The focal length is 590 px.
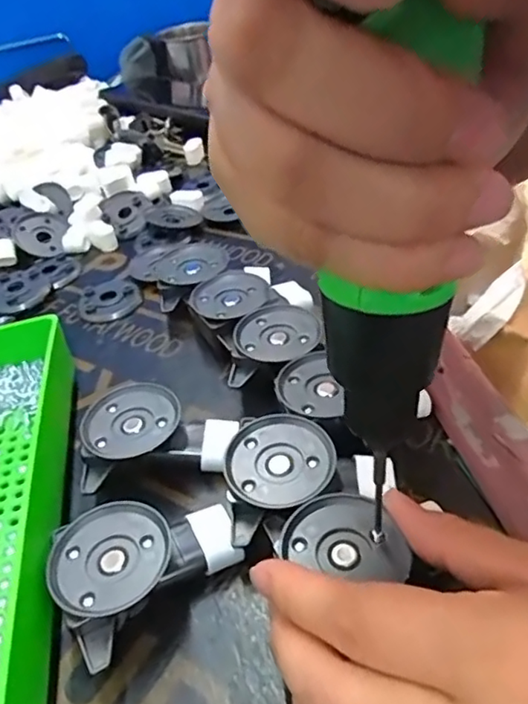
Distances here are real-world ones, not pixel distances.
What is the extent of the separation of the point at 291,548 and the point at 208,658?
48 millimetres

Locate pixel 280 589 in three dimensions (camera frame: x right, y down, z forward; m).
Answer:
(0.005, 0.071, 0.177)

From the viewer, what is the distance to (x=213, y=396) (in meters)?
0.30

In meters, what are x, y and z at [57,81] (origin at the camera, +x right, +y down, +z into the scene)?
(-0.223, -0.293, 0.628)

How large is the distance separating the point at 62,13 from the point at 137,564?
542 mm

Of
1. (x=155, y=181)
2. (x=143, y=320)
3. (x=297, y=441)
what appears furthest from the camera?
(x=155, y=181)

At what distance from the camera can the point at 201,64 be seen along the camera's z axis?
68.6 cm

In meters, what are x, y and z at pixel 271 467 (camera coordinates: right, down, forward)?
(0.003, 0.045, 0.230)

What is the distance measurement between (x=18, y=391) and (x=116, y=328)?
0.07 m

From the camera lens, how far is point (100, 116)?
569 mm

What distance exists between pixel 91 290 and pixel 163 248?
60 millimetres

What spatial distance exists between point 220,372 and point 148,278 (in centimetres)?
10.9

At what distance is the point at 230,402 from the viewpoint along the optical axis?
296 millimetres

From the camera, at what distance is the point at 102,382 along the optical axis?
0.32 m

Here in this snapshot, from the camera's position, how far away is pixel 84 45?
0.61 metres

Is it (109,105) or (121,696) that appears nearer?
(121,696)

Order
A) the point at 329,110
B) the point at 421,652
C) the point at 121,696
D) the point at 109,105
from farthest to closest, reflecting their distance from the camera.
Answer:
the point at 109,105 → the point at 121,696 → the point at 421,652 → the point at 329,110

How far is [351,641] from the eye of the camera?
151mm

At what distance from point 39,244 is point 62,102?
0.807 feet

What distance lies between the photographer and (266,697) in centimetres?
19.1

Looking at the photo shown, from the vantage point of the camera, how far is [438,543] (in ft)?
0.61

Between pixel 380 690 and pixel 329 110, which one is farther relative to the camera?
pixel 380 690

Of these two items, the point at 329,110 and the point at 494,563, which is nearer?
the point at 329,110
